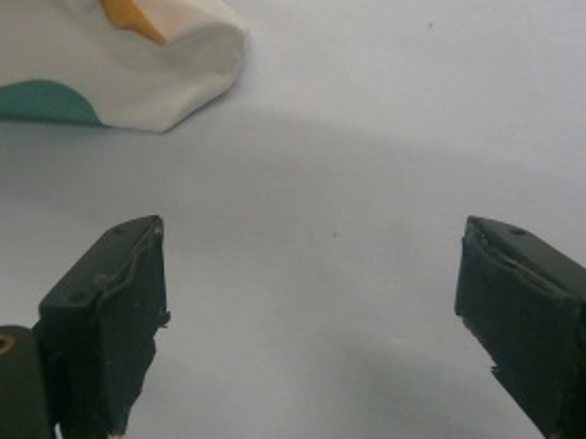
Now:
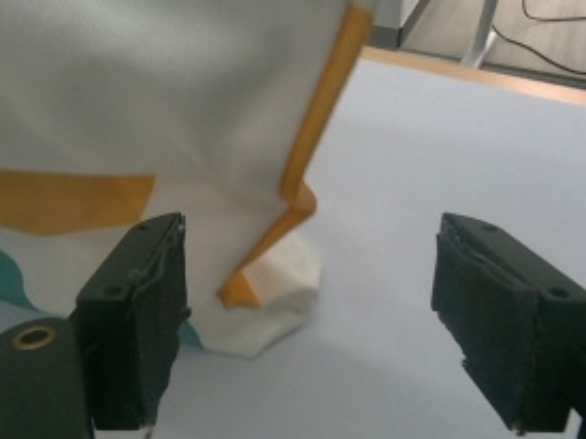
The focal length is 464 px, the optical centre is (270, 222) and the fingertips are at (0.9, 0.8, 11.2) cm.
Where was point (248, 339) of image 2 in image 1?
[158, 106]
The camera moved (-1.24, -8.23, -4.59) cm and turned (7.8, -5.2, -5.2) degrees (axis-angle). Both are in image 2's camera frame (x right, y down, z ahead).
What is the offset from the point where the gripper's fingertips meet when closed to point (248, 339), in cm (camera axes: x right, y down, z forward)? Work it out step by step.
In image 1: (158, 106)
Lens distortion: small
Corrected for the turn = (158, 106) rotated by (-7.8, 5.2, 5.2) degrees = (212, 165)
Shift in y = 165 − 339 = -174 px
Pixels from centre = 165 − 222 = -57 px
Depth = (focal length × move down − pixels from centre × move ahead) ÷ shift = (464 × (-8.23) − (-57) × (-4.59)) ÷ (-174) = (-3818.72 − 261.63) ÷ (-174) = -4080.35 ÷ (-174) = 23.5 cm
Right of the camera = (x − centre x) × depth ÷ focal length = (248 − 270) × 23.5 ÷ 464 = -1.1 cm
Down from the camera = (y − centre y) × depth ÷ focal length = (339 − 222) × 23.5 ÷ 464 = 5.9 cm
From the fingertips = (right, down, depth) − fingertips = (-1.1, 5.9, 23.5) − (0.9, 0.8, 11.2) = (-2.0, 5.1, 12.3) cm
Would closing now pinch that exact spot? no
